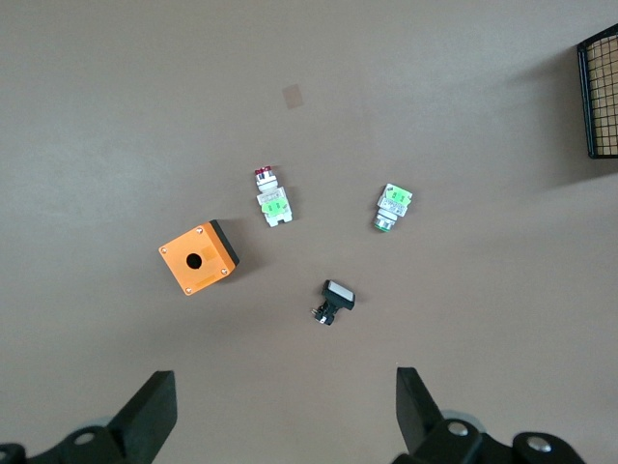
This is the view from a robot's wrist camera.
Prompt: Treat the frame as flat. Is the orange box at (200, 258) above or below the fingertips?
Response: The orange box at (200, 258) appears above the fingertips in the frame.

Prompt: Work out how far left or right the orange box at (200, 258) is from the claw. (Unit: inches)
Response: Best guess: 5.6 in to the left.

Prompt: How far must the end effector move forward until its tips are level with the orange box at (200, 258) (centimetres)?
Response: 34.7 cm from the fingertips.

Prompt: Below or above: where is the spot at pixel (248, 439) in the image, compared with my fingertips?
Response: In the image, the spot at pixel (248, 439) is below the fingertips.

